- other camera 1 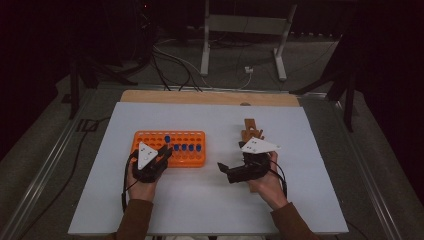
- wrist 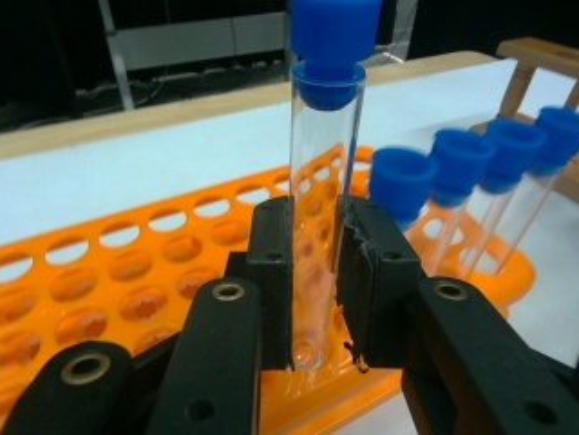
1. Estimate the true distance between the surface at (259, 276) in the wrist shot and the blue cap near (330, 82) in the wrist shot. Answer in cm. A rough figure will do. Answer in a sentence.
Going straight from the surface at (259, 276) in the wrist shot to the blue cap near (330, 82) in the wrist shot covers 4 centimeters.
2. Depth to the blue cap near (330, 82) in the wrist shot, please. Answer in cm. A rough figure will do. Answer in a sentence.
Seen from the camera, the blue cap near (330, 82) in the wrist shot lies at a depth of 6 centimeters.
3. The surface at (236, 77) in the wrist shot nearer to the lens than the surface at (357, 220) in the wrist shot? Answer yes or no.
no
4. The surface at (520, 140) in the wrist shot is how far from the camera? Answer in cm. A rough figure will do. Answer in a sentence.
The range from the camera to the surface at (520, 140) in the wrist shot is 12 centimeters.
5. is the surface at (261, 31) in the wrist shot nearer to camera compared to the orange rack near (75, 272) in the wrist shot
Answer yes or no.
no
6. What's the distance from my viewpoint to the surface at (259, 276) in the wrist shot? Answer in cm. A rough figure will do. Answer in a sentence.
Looking through the camera, the surface at (259, 276) in the wrist shot is about 8 centimeters away.
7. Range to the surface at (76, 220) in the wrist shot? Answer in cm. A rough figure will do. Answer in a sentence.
The surface at (76, 220) in the wrist shot is at a depth of 26 centimeters.
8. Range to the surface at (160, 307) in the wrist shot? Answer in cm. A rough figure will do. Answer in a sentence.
The scene depth at the surface at (160, 307) in the wrist shot is 15 centimeters.
